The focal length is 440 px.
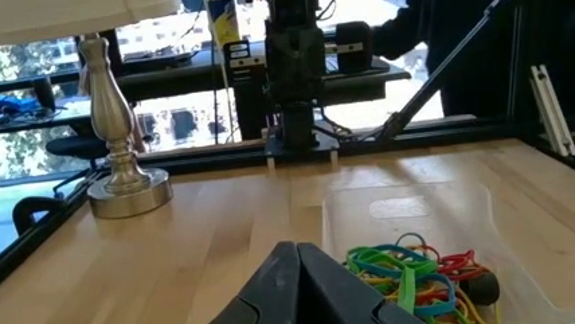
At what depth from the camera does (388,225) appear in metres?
0.511

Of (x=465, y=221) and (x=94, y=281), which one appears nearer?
(x=94, y=281)

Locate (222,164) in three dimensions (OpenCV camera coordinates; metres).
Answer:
(-0.118, 0.005, 0.774)

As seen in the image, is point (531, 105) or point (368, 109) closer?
point (531, 105)

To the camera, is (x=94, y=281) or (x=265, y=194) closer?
(x=94, y=281)

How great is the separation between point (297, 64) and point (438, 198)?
244mm

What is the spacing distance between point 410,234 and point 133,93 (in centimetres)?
85.8

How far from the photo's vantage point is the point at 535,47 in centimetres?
71.3

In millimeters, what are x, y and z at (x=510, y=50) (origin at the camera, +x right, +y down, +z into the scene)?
(373, -186, 780)

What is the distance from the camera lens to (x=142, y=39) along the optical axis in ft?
8.630

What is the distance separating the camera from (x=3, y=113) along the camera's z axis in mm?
2369

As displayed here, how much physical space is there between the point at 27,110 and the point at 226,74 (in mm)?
2220

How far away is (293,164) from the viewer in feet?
2.468

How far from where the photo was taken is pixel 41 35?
0.486 m

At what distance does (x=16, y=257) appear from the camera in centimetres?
50.3

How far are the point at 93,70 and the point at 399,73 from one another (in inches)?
27.30

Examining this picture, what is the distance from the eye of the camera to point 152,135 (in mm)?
2952

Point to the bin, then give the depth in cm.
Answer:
[442, 272], 36.0 cm
